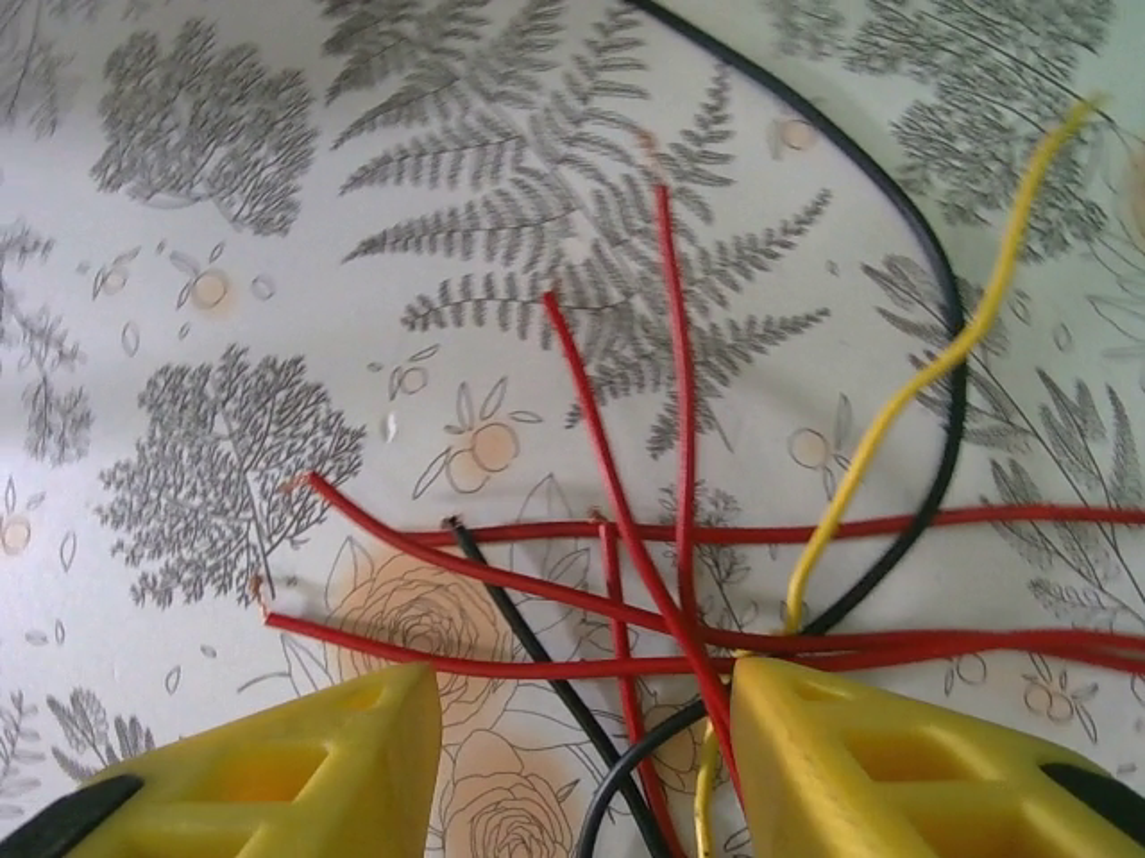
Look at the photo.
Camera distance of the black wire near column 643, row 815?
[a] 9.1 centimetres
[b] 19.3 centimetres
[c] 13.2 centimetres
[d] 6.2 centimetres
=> c
